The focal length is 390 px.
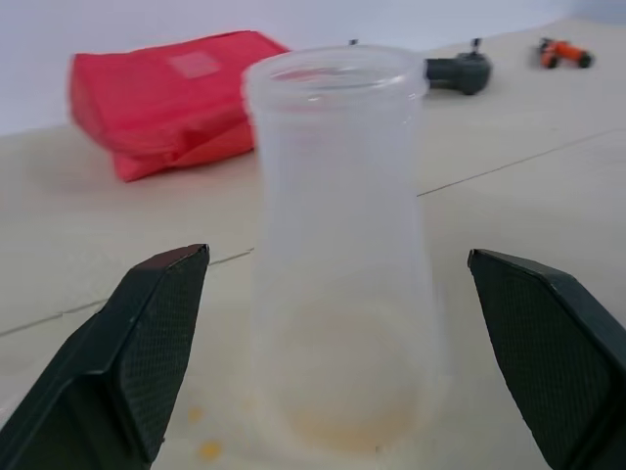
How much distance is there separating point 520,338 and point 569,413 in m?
0.017

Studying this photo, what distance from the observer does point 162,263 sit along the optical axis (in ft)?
0.250

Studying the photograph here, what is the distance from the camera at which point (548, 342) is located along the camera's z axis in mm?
68

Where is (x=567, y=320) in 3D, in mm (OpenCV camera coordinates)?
(43, 14, 64)

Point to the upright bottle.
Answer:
[337, 255]

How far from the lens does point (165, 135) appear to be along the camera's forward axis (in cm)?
33.9

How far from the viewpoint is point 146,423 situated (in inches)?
2.51

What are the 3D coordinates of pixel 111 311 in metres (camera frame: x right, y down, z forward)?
(-0.033, 0.013, 0.063)

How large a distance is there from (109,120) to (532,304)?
1.185 feet

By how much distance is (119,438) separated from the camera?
61 millimetres

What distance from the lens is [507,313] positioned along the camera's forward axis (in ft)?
0.272

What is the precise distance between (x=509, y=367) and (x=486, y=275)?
0.074 feet

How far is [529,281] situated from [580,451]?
3.0 cm

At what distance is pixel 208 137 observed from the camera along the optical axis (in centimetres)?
35.1

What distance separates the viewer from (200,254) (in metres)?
0.093
